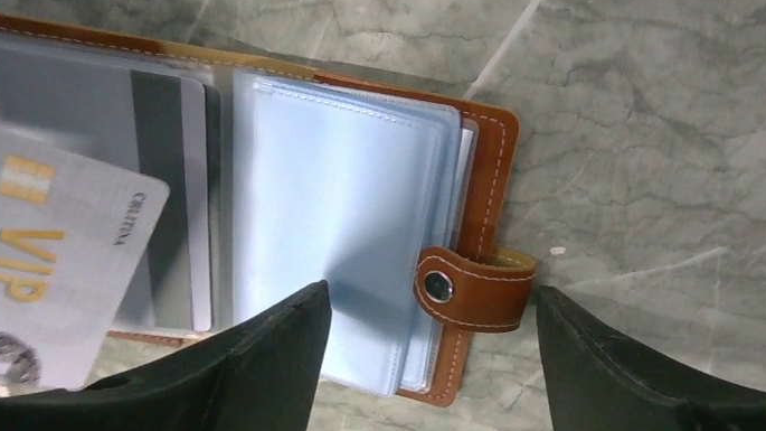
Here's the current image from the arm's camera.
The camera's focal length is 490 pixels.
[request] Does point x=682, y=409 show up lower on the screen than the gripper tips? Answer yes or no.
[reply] Yes.
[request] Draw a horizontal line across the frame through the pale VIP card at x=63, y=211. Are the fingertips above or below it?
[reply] Below.
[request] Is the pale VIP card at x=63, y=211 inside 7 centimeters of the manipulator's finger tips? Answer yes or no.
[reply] No.
